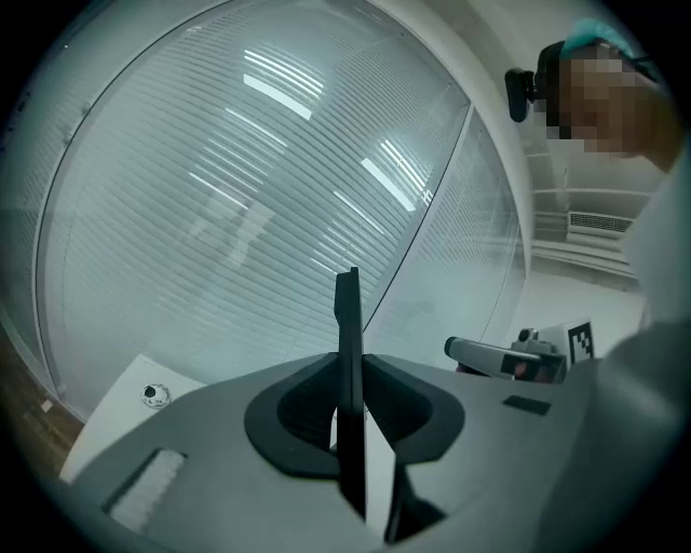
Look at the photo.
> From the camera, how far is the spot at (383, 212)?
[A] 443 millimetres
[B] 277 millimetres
A
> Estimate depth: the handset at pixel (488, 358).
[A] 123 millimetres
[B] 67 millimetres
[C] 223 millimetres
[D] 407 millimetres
A
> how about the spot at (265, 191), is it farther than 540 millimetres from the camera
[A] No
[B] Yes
A
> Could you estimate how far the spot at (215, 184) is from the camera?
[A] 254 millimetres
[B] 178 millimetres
A
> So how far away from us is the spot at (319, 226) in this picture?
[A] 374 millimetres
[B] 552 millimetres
A
